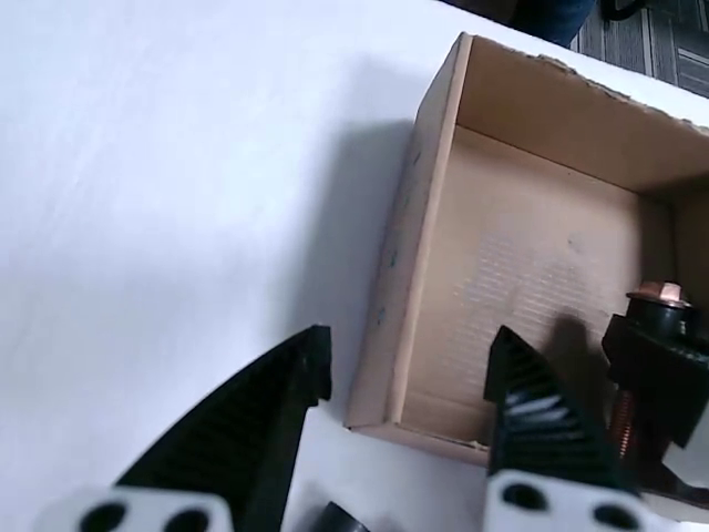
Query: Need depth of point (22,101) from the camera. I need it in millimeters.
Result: The camera is 221 mm from point (22,101).
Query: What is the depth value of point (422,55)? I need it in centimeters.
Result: The depth is 28.7 cm.
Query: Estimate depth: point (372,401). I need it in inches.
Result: 6.8 in or so.
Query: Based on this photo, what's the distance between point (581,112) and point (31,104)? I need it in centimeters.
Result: I'd say 25.1 cm.
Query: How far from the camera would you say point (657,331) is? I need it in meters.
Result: Somewhere near 0.209 m.
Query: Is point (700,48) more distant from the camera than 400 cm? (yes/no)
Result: No
